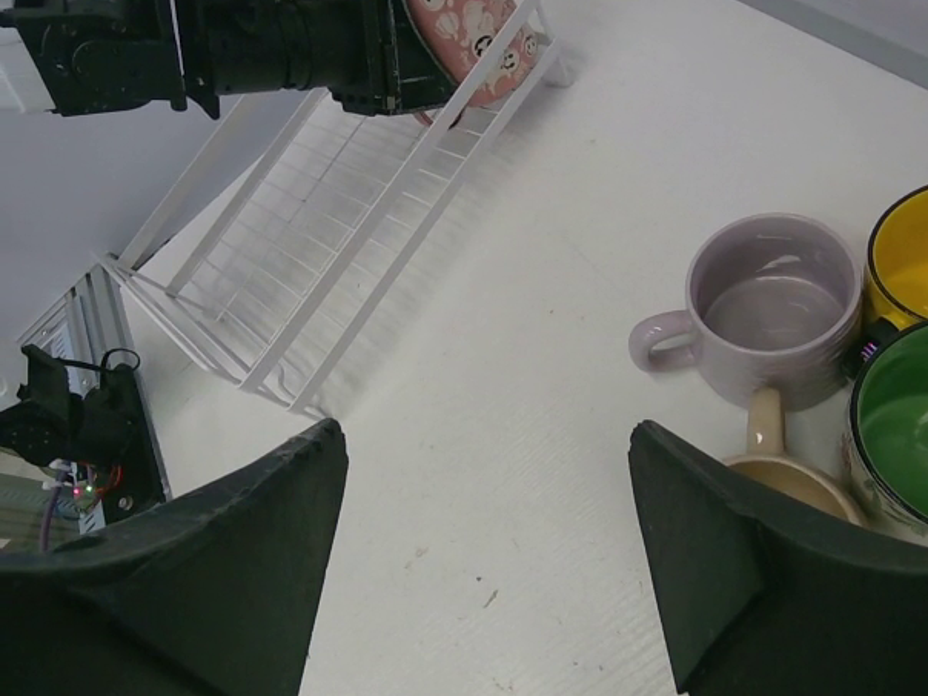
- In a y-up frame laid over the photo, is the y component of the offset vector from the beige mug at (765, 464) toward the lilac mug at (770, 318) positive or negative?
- Positive
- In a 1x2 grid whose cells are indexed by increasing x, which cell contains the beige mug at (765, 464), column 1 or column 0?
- Column 1
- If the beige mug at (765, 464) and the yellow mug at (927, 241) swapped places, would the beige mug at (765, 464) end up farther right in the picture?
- Yes
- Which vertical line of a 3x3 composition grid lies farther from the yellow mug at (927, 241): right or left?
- Left
